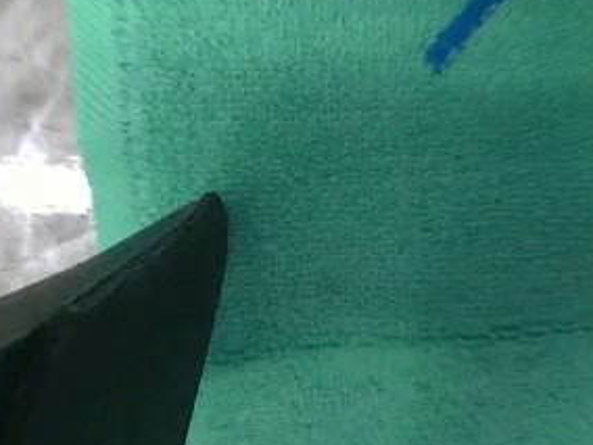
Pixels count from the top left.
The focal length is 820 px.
The distance between the lens and the point at (157, 389) is 0.125 metres.
The point at (207, 391) and the point at (157, 389) sit about 0.049 metres from each other.
The point at (502, 375) and the point at (76, 333) are 0.099 metres apart.
From the camera's viewpoint, the farther of the point at (280, 103) and the point at (207, 391) is the point at (207, 391).
For the point at (395, 201) versus the point at (76, 333), the deeper object is the point at (395, 201).
